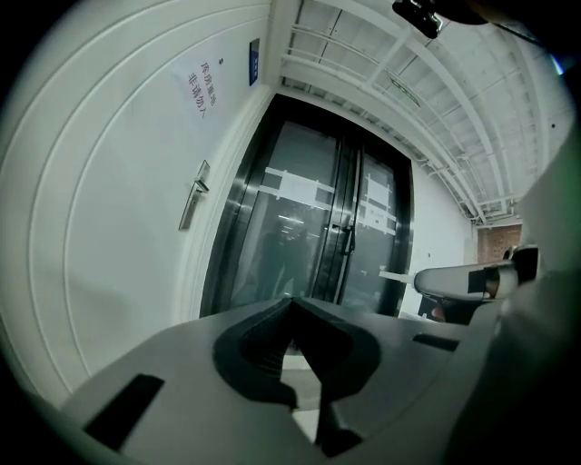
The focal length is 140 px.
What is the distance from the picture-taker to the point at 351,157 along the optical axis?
1.24 m

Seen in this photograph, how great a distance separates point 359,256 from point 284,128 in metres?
1.39

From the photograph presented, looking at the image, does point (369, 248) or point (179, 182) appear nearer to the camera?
point (179, 182)

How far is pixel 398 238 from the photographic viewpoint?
1286mm

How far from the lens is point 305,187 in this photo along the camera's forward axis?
3.650 feet

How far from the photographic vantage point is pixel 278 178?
1074 mm

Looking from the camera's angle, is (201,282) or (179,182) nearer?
(179,182)

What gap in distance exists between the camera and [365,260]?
46.11 inches

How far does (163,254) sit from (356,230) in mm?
1289

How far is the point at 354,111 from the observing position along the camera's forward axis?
1.19 meters

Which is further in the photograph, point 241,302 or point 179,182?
point 241,302

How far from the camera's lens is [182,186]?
1.458 ft

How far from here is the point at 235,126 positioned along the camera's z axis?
64.1cm

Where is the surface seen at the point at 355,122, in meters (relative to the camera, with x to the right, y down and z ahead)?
(0.716, -1.212, 1.182)

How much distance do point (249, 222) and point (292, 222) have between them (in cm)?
33.3

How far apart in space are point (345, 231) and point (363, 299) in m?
0.69

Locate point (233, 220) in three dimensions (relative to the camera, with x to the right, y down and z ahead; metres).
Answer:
(-0.401, -0.087, 0.935)

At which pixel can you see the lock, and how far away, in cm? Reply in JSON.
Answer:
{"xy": [192, 195], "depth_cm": 50.8}
